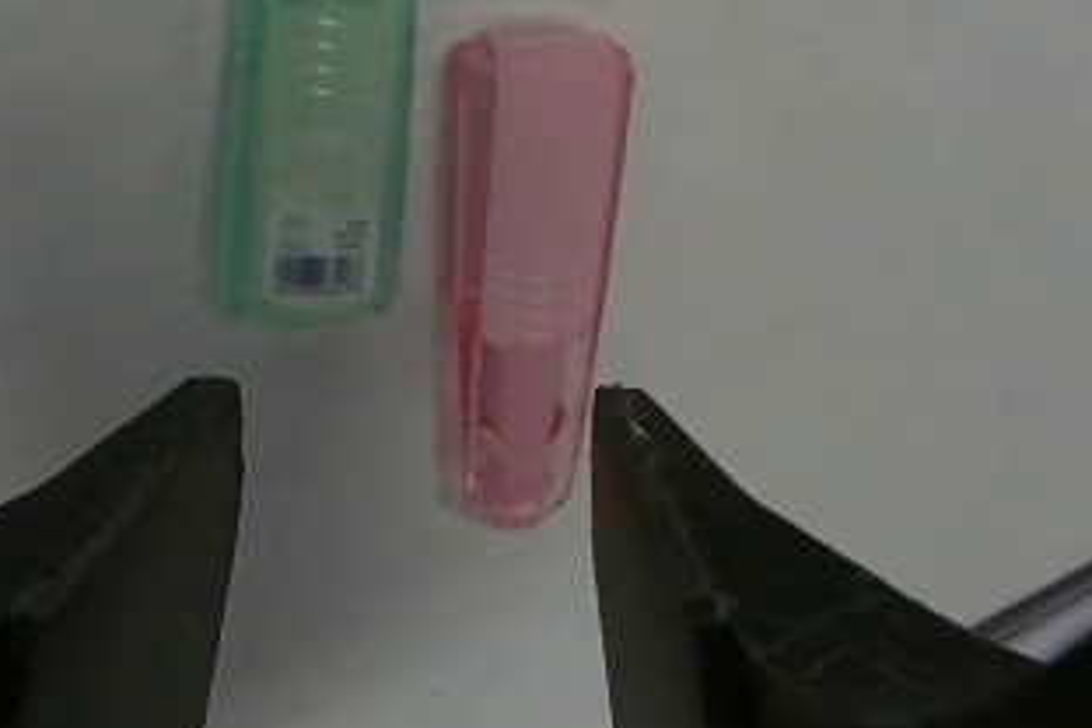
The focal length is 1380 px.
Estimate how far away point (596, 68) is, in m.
0.204
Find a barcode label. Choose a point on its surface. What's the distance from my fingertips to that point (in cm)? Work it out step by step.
Where the fingertips would meet: at (410, 416), depth ≈ 14.9 cm
Barcode label: at (320, 257), depth ≈ 19.8 cm
Ahead = object depth - fingertip depth = 19.8 - 14.9 = 4.9 cm
Right of the fingertips ≈ -1.5 cm
Down from the fingertips ≈ -1.7 cm
Distance = sqrt(ahead^2 + right^2 + down^2) = sqrt(4.9^2 + (-1.5)^2 + (-1.7)^2) = 5.4 cm
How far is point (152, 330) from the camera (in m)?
0.208
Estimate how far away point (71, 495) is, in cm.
10.7
